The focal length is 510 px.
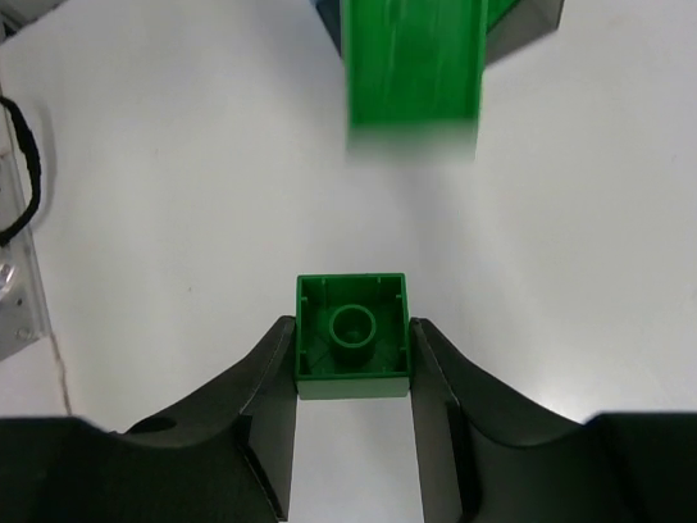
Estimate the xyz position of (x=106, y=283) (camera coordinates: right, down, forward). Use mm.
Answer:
(-206, 19, 435)

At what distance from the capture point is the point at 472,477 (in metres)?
0.067

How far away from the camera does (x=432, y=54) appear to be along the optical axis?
4.51 inches

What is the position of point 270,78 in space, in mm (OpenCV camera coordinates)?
(-67, -158, 436)

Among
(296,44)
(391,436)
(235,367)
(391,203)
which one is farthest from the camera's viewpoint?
(296,44)

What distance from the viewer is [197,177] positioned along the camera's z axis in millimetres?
434

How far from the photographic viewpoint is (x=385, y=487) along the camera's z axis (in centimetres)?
33.1

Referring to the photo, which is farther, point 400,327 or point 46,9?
point 46,9

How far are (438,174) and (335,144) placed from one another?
89 mm

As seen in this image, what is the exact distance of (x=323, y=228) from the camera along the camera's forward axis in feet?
1.271

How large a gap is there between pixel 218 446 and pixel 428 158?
1.107 ft

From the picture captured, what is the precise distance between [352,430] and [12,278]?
33.6 centimetres

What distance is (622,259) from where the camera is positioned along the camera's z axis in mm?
321

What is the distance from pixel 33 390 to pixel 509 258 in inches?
15.67

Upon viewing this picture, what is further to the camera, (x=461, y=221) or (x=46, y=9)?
(x=46, y=9)

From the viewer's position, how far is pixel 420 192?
37.2 cm

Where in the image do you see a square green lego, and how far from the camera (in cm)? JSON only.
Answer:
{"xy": [352, 333], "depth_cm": 14.5}

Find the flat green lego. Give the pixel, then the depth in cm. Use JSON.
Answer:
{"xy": [413, 46], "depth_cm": 11.5}

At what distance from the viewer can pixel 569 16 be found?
371 millimetres
